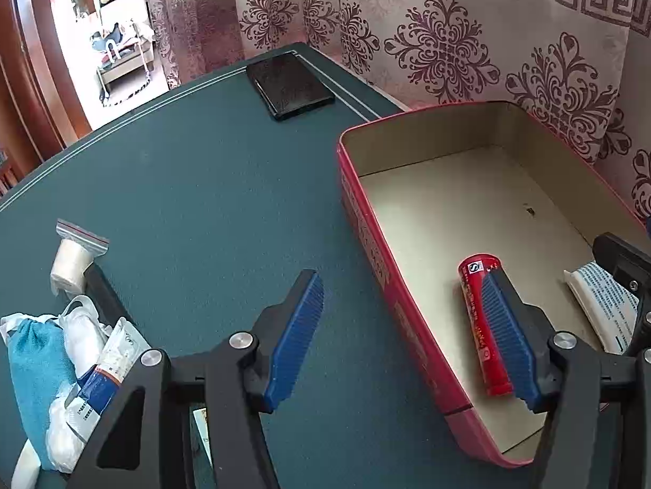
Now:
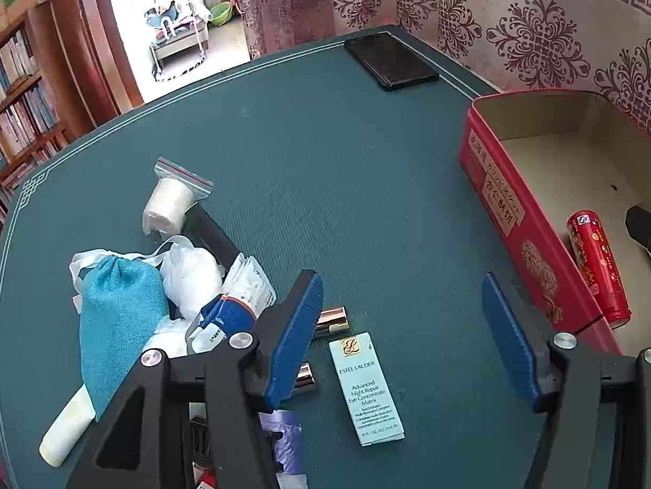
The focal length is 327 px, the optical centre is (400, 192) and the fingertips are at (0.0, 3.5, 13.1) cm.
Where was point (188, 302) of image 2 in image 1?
[79, 368]
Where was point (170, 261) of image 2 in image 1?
[65, 328]
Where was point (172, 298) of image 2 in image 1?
[72, 362]
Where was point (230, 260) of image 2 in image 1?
[113, 325]
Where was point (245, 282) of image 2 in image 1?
[115, 352]
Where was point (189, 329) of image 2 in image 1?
[67, 399]
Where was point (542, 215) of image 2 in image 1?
[401, 276]
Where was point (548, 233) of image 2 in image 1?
[408, 299]
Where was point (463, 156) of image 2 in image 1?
[342, 196]
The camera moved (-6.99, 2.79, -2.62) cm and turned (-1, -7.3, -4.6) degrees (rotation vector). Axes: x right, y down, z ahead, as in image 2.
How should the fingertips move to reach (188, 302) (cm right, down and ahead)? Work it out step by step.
Match in image 1: (79, 368)
Lens distortion: too large to triangulate
Depth by eye ≈ 15.6 cm
Right of the camera ≈ -12.5 cm
Down from the camera ≈ 6.5 cm
From the fingertips = (right, down, depth) − fingertips = (-12.5, 6.5, 15.6) − (0.0, 3.5, 13.1) = (-12.5, 3.0, 2.5) cm
Between the fingers? no
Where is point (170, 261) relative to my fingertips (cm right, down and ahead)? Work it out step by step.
Match in image 1: (65, 328)
Lens distortion: too large to triangulate
Depth by eye ≈ 18.0 cm
Right of the camera ≈ -15.8 cm
Down from the camera ≈ 4.8 cm
From the fingertips = (right, down, depth) − fingertips = (-15.8, 4.8, 18.0) − (0.0, 3.5, 13.1) = (-15.8, 1.3, 4.9) cm
Between the fingers? no
